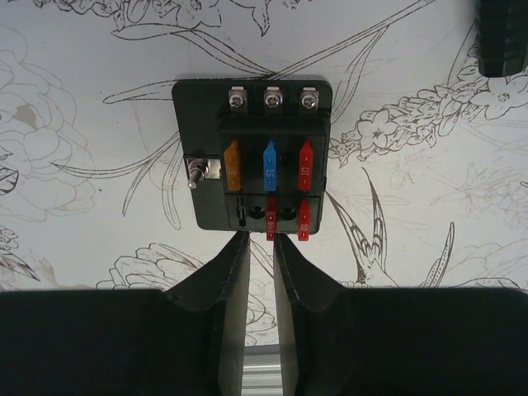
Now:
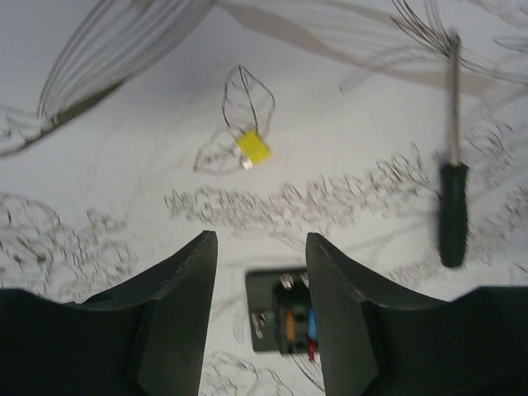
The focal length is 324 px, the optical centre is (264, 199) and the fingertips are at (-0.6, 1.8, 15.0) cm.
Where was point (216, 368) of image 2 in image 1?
[159, 267]
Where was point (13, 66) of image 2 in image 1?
out of view
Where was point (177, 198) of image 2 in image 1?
out of view
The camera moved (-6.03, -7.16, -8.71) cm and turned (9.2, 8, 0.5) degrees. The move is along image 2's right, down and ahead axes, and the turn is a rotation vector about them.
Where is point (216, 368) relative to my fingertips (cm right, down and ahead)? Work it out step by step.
Match in image 1: (159, 267)
Lens distortion: small
Without the rotation = (159, 267) rotated by (-9.2, -8, -0.5) degrees = (100, 331)
Shift in x = 100 - 216 = -116 px
Pixels from centre = 100 - 264 = -164 px
Depth = (focal length * move right - pixels from centre * move ahead) / shift = (324 * (-6.03) - (-164) * (-8.71)) / (-116) = (-1953.72 - 1428.44) / (-116) = -3382.16 / (-116) = 29.2 cm
Right of the camera = (x - centre x) * depth / focal length = (216 - 264) * 29.2 / 324 = -4.3 cm
Down from the camera = (y - centre y) * depth / focal length = (368 - 199) * 29.2 / 324 = 15.2 cm
Offset = (right, down, depth) - fingertips = (-4.3, 15.2, 29.2) - (-0.6, 1.8, 15.0) = (-3.7, 13.4, 14.2) cm
Would closing now pinch that exact spot? no
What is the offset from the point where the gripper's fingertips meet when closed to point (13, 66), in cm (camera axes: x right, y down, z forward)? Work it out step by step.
Match in image 1: out of view, so can't triangulate
Depth ~ 16.8 cm
Right of the camera ~ -13.2 cm
Down from the camera ~ -7.0 cm
Offset = (right, down, depth) - fingertips = (-13.2, -7.0, 16.8) - (-0.6, 1.8, 15.0) = (-12.6, -8.8, 1.8) cm
Would closing now pinch that exact spot? no
